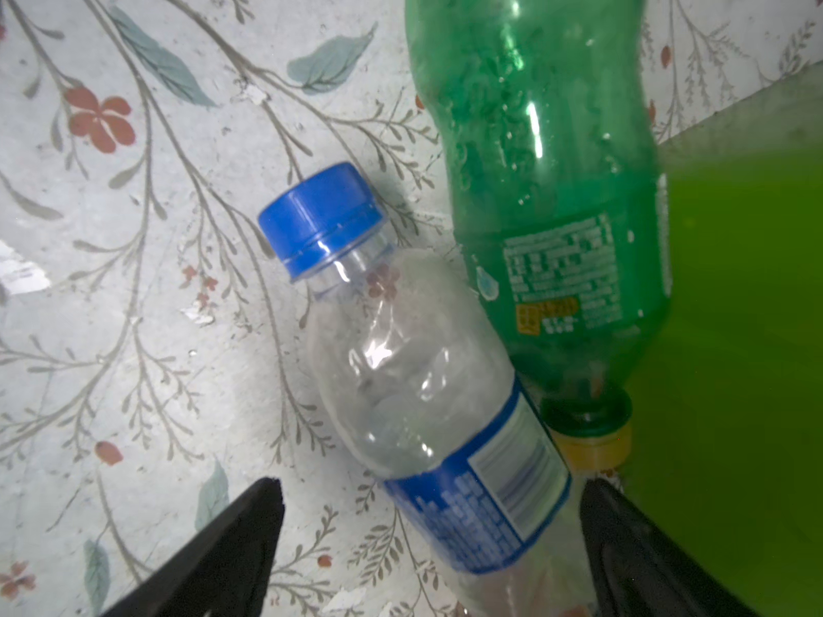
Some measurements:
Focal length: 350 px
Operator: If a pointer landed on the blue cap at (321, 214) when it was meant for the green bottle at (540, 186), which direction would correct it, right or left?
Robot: right
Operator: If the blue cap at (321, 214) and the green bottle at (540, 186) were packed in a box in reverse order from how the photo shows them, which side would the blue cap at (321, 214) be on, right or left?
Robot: right
